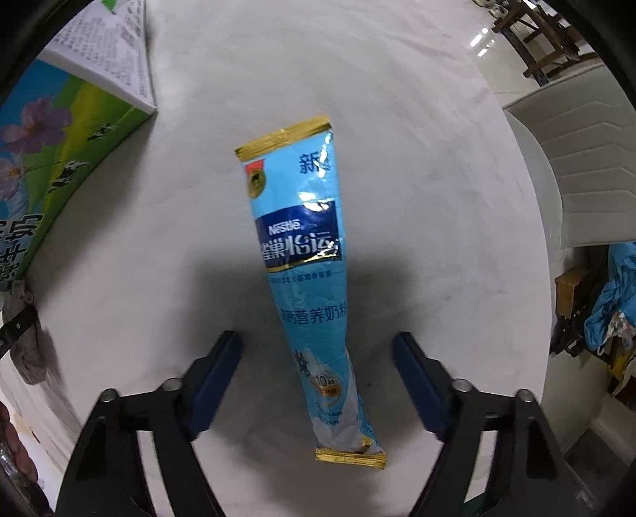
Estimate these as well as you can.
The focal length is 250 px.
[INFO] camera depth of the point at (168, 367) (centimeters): 15
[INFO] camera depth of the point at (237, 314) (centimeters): 14
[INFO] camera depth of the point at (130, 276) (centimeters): 14
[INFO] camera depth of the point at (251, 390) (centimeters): 15
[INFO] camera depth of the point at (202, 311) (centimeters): 14
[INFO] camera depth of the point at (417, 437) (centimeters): 16
